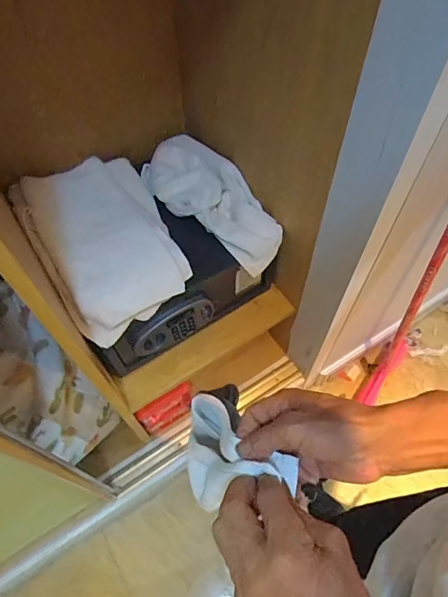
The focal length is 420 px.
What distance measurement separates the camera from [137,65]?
2.625ft

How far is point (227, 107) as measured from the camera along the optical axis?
0.792 m

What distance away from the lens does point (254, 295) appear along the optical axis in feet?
3.313

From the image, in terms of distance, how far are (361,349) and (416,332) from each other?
225 millimetres

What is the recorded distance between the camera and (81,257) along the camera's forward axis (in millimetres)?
715

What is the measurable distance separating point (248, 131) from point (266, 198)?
0.138m

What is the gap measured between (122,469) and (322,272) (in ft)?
2.281

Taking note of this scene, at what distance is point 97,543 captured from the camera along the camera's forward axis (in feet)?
3.406

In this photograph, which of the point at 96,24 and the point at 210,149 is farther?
the point at 210,149

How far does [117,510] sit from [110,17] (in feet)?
3.550

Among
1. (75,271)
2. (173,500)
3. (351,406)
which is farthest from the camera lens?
(173,500)

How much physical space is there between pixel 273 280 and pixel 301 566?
777mm

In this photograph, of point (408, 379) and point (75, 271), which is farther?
point (408, 379)

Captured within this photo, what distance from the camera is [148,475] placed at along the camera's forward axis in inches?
42.93

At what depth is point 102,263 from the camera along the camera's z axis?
721 millimetres

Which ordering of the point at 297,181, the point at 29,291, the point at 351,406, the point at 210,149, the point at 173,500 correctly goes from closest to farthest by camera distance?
the point at 351,406, the point at 29,291, the point at 297,181, the point at 210,149, the point at 173,500

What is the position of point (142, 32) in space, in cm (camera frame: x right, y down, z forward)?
(-14.2, -46.6, 73.7)

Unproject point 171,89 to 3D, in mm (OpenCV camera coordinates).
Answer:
(-105, -415, 834)

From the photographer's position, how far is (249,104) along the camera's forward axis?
0.741 metres

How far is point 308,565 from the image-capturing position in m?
0.247

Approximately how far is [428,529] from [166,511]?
839 mm

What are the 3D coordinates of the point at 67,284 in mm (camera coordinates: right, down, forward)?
(-268, -24, 720)

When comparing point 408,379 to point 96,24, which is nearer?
point 96,24
